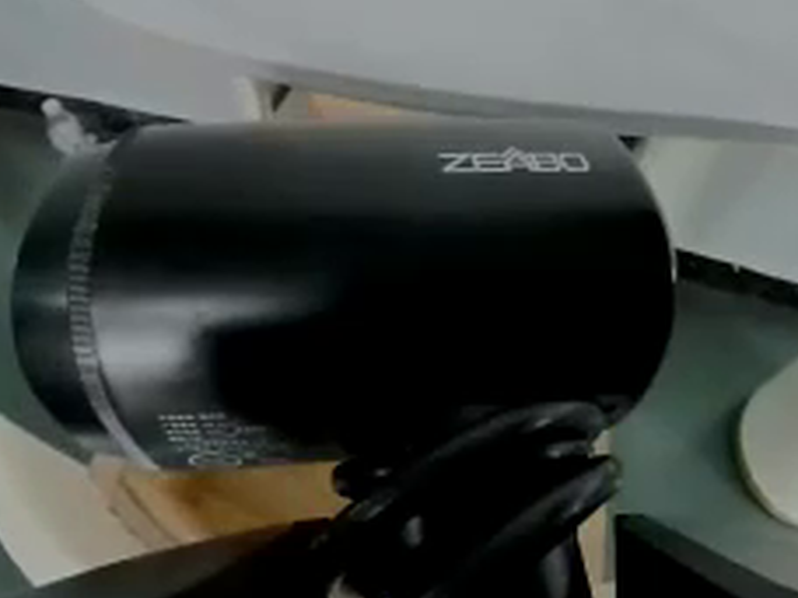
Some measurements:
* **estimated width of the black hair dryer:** 6.7 cm
